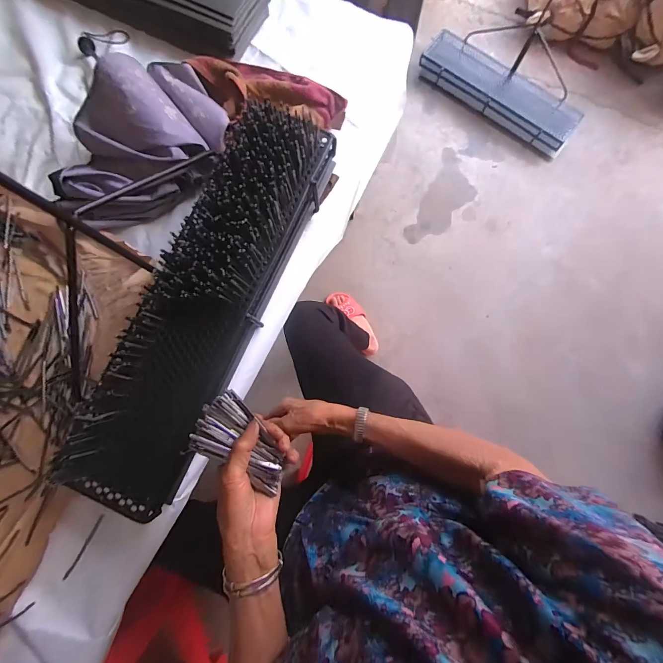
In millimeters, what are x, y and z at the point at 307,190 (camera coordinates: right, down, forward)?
(-35, -210, 480)

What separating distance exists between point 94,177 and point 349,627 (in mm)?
683

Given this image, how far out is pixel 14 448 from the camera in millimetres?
522

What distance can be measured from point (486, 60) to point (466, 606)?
1618 mm

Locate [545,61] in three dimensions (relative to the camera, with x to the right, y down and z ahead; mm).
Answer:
(742, -936, 1124)

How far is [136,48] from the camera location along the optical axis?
615 mm

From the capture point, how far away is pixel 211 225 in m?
0.433

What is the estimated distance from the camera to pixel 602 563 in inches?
7.63

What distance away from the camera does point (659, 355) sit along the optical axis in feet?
3.681

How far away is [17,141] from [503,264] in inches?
51.24

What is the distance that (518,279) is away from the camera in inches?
44.75

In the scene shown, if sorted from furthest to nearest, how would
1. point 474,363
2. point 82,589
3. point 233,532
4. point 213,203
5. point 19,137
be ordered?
1. point 474,363
2. point 19,137
3. point 82,589
4. point 213,203
5. point 233,532

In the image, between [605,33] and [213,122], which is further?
[605,33]

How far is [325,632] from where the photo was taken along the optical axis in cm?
29.5

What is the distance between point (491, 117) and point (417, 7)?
0.441 m

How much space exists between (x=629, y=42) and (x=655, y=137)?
1.178 feet

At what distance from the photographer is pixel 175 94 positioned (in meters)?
0.525

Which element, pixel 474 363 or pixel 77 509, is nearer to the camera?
pixel 77 509

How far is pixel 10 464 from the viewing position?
0.523 metres

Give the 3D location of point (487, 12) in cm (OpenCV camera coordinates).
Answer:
(61.5, -126.0, 127.8)

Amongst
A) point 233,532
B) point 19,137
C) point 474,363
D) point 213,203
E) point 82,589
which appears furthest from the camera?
point 474,363

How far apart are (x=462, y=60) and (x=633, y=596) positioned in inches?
61.97

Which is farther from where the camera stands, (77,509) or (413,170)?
(413,170)
